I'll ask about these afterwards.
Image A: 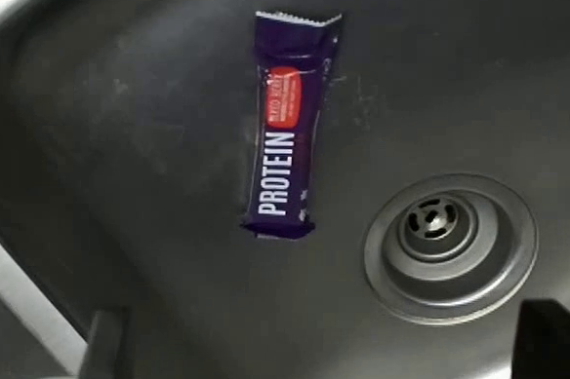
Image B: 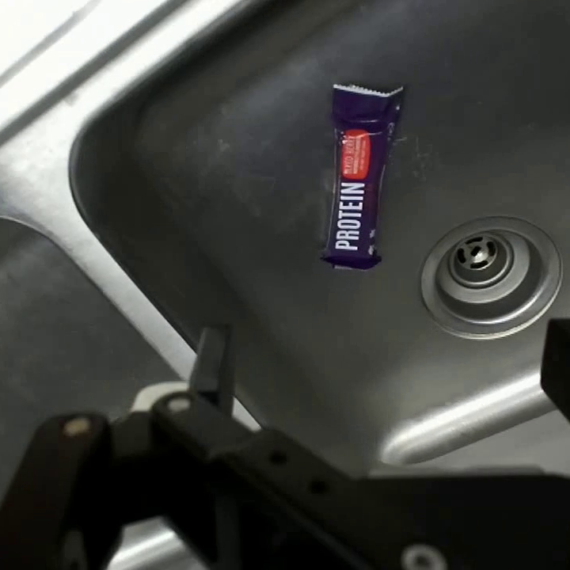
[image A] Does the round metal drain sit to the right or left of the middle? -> Right
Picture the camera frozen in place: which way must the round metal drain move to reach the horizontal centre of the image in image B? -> Left
